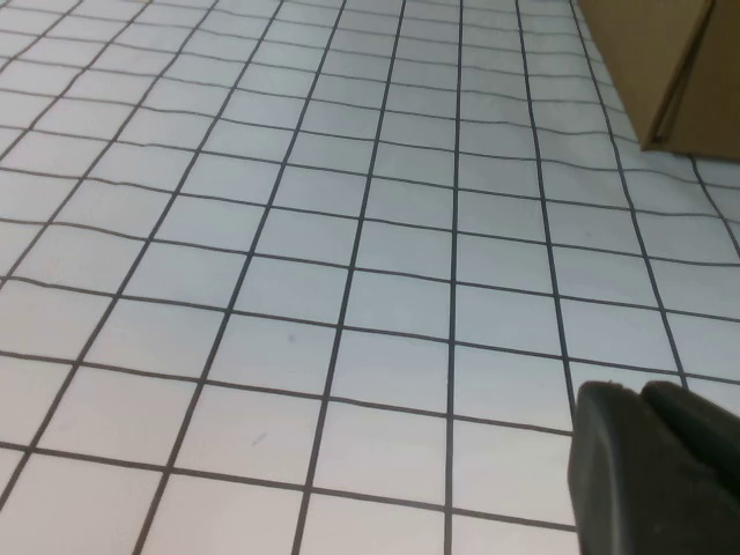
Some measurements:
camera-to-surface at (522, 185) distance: 15.2 inches
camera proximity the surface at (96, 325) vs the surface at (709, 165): the surface at (96, 325)
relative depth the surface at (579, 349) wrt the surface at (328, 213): -2.3 inches
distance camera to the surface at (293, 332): 11.4 inches
